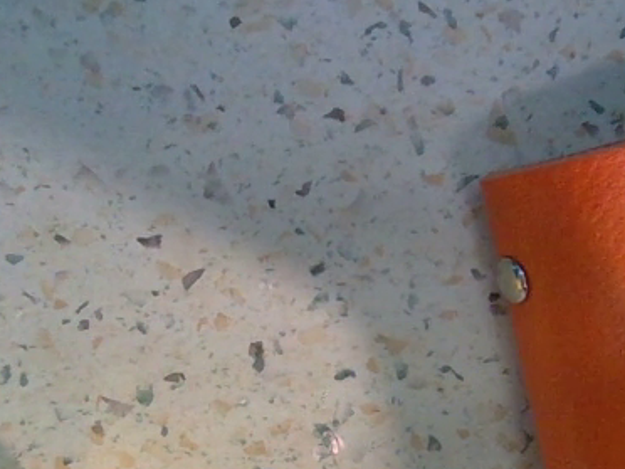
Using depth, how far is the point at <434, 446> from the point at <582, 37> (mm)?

63 millimetres.

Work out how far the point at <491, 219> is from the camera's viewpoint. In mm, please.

90 millimetres.

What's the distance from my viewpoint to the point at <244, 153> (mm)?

93 millimetres.

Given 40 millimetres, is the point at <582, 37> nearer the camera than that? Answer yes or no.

No.

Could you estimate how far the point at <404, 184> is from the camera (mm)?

92 millimetres.

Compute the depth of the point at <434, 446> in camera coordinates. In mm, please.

94 millimetres.

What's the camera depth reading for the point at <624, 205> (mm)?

79 millimetres.

